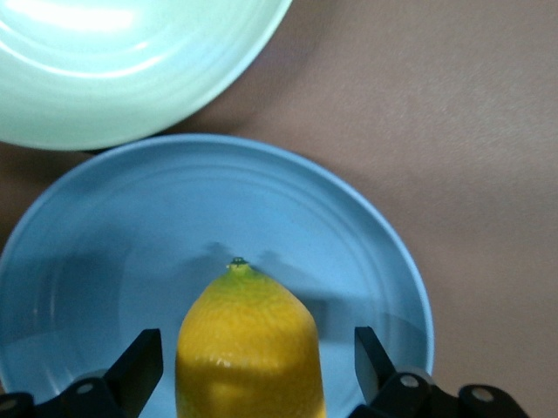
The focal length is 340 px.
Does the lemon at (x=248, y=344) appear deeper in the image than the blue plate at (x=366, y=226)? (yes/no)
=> no
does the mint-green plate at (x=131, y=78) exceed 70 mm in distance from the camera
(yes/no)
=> yes
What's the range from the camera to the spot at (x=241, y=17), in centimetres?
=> 12.1 cm
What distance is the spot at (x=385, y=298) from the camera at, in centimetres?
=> 15.2 cm
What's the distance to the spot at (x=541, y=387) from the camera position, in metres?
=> 0.173 m
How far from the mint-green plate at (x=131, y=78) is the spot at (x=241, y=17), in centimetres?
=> 5.1 cm
